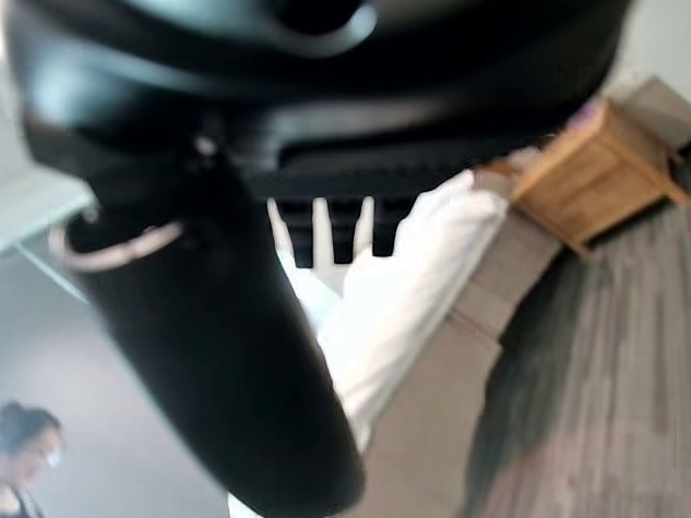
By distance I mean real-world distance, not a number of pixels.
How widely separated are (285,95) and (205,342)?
0.05 metres

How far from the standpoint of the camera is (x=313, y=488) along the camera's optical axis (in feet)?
0.28

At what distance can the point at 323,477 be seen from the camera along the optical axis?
0.09 m

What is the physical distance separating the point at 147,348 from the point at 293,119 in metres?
0.05

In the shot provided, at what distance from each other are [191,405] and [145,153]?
49 millimetres

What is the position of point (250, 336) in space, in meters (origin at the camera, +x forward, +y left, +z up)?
(0.065, 0.019, -0.016)

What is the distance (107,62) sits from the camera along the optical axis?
0.155 feet

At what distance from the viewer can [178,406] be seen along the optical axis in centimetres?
6.6

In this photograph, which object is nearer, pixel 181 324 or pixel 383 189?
pixel 181 324

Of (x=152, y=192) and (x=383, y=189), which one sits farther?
(x=383, y=189)

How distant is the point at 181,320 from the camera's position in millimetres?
60

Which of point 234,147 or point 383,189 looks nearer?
point 234,147

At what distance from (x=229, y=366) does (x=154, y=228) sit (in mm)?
30

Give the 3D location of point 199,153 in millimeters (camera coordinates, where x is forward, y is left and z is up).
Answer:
(59, 26, 19)

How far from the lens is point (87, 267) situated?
0.179 feet

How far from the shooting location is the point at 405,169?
0.236 ft

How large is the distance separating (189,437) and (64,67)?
0.07 m

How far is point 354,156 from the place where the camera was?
64 millimetres

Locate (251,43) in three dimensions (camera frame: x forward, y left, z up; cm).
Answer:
(4.8, 1.3, 3.1)

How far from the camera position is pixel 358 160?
0.218ft

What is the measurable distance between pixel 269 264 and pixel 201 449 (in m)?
0.04
